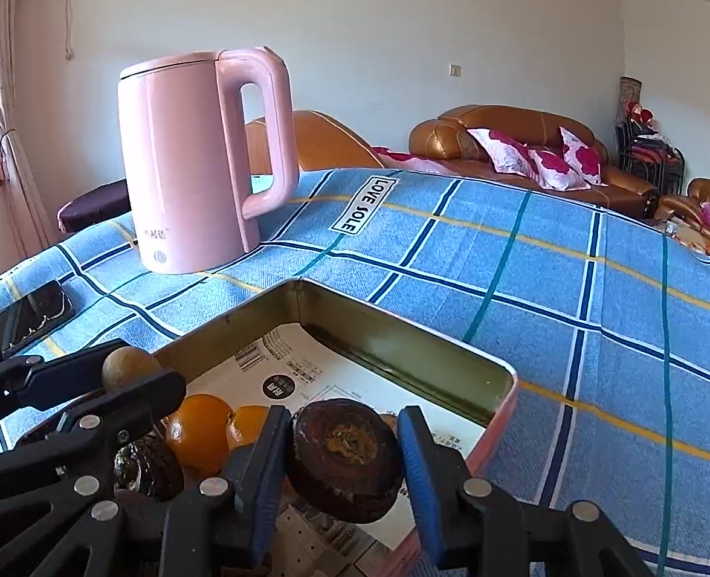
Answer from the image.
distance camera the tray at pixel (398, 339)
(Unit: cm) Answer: It's about 19.6 centimeters away.
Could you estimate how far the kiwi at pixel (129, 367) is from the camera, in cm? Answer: 12.2 centimeters.
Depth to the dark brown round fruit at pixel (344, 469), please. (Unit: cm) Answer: Close to 9.4 centimeters.
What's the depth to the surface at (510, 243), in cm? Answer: The surface at (510, 243) sits about 31.0 centimeters away.
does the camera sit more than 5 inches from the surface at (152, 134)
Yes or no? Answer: Yes
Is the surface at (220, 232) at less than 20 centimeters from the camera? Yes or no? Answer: No
